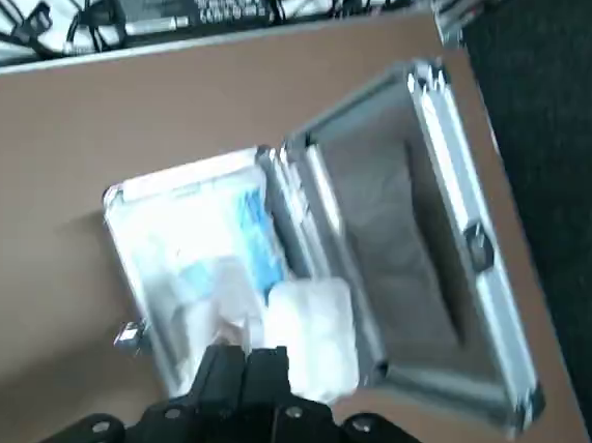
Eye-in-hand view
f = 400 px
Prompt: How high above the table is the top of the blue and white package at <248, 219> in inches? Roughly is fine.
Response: About 4 in

